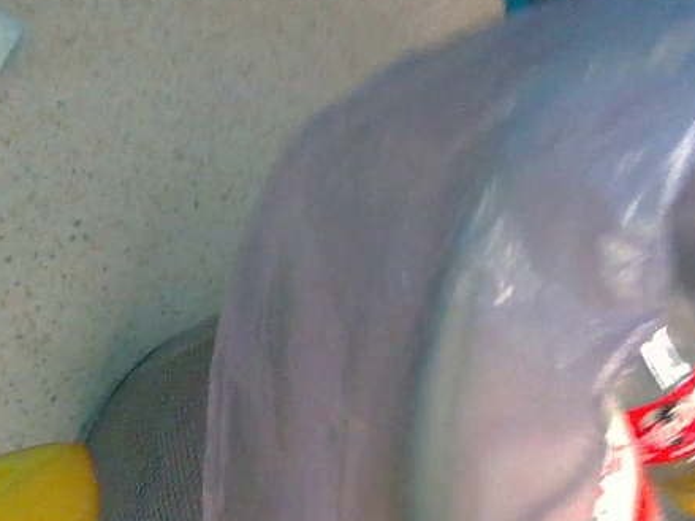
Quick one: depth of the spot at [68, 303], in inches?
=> 13.0 in
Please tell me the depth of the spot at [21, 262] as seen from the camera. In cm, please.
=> 32.1 cm
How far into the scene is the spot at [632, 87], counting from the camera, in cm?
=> 9.7 cm
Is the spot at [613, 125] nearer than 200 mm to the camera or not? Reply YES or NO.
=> YES
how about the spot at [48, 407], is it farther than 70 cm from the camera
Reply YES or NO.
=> NO
